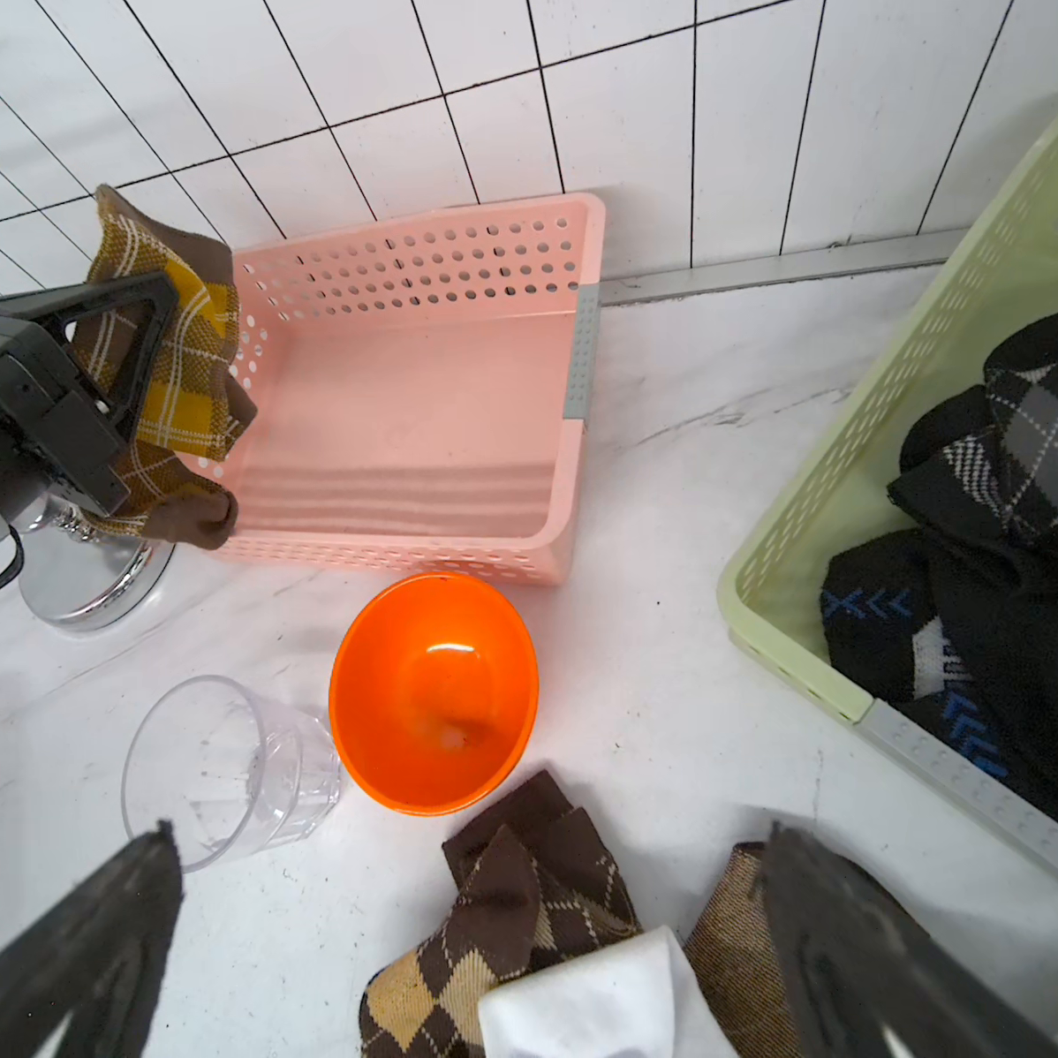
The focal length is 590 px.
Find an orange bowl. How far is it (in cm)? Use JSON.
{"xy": [431, 697], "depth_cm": 33.7}
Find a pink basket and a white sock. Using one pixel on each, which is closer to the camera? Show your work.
Pink basket: pixel (422, 411), depth ~ 43.4 cm
White sock: pixel (597, 1008), depth ~ 23.4 cm
Compare the depths: 23.4 < 43.4
Closer: white sock
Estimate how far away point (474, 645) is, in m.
0.331
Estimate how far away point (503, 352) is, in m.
0.430
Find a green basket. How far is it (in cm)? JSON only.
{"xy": [835, 458], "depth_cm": 27.1}
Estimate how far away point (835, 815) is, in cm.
27.1
